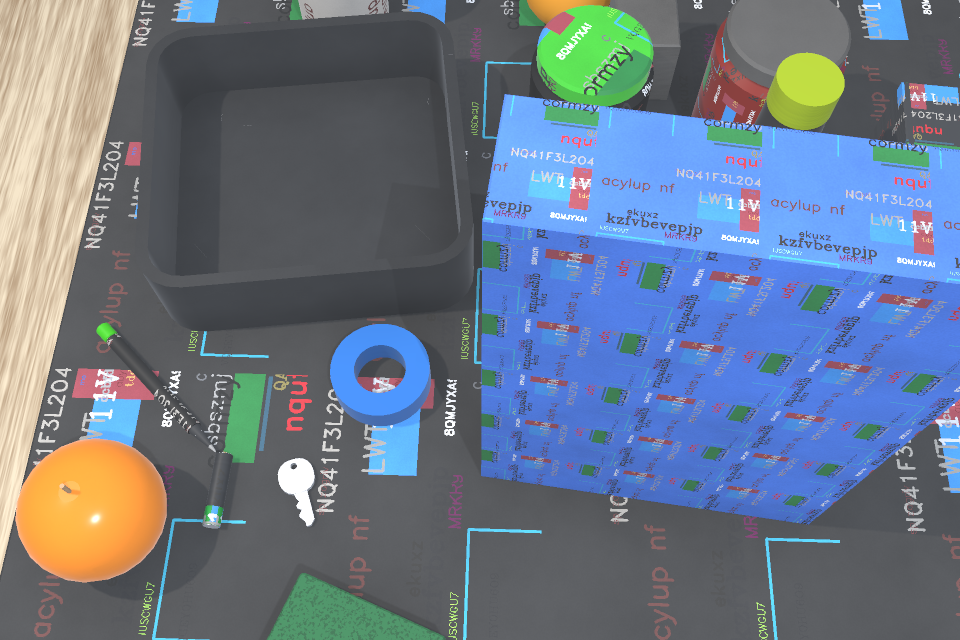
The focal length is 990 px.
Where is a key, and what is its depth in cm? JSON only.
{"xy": [299, 485], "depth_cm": 59.2}
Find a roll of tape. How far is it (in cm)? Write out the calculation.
Position in the image: (368, 350)
Endpoints: (380, 324), (380, 425)
Size in pixels = 425 - 324 = 101 px
Actual size ≈ 6.4 cm
Depth = focal length × actual size / size in pixels = 990 × 6.4 / 101 = 62.7 cm
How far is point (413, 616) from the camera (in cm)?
56.2
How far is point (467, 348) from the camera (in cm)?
63.5
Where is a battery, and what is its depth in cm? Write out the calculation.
Position in the image: (217, 490)
Endpoints: (211, 527), (224, 452)
Size in pixels = √((224 - 211)² + (527 - 452)²) = 76 px
Actual size ≈ 4.5 cm
Depth = focal length × actual size / size in pixels = 990 × 4.5 / 76 = 58.6 cm
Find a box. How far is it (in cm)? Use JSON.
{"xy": [712, 306], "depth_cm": 36.2}
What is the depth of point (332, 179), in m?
0.69
